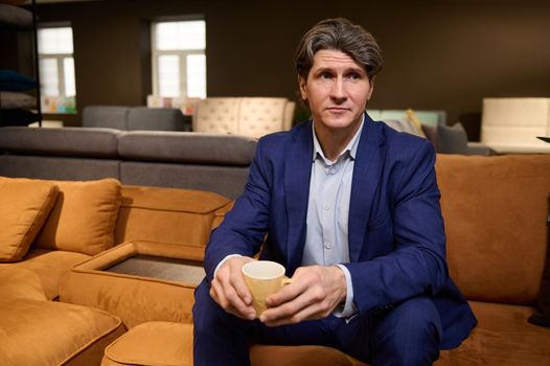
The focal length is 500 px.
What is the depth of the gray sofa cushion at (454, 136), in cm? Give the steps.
Edge pixels: (458, 122), (458, 154)
Physical span ≈ 30.7 cm
Apparent span = 154 − 122 = 32 px
Depth = focal length × physical span / apparent span = 500 × 30.7 / 32 = 479.7 cm
